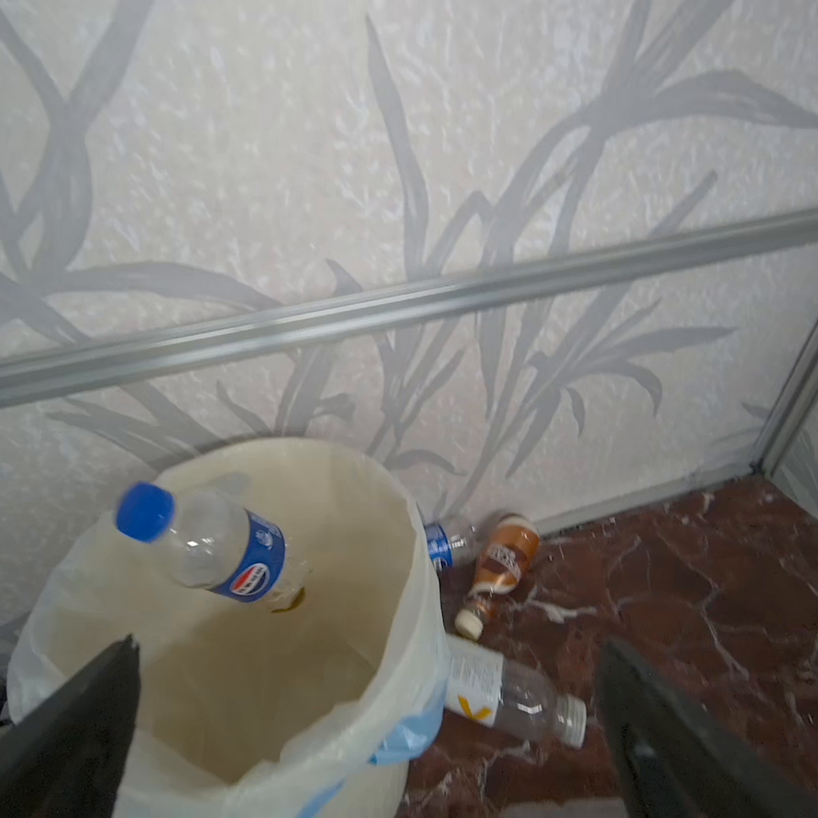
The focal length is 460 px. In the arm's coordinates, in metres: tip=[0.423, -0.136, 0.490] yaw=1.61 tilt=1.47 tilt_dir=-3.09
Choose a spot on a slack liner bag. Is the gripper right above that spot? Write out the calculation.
Slack liner bag: at (421, 622)
Going straight down, the gripper lands: below the picture
Gap right in the picture ~ 0.027 m
Gap up in the picture ~ 0.120 m
Picture right, in the arm's axes = (cos(yaw), sin(yaw)) = (cos(1.61), sin(1.61)) = (-0.039, 0.999)
Picture up, in the arm's axes = (-sin(yaw), cos(yaw)) = (-0.999, -0.039)
Move = gap right * picture right + gap up * picture up = 0.027 * (-0.039, 0.999) + 0.120 * (-0.999, -0.039) = (-0.121, 0.022) m
Goal = tip + move = (0.423, -0.136) + (-0.121, 0.022) = (0.302, -0.114) m
Distance to move = sqrt((-0.121)**2 + 0.022**2) = 0.123 m
Lined up (within 0.02 m)? 0.123 >= 0.02, so no
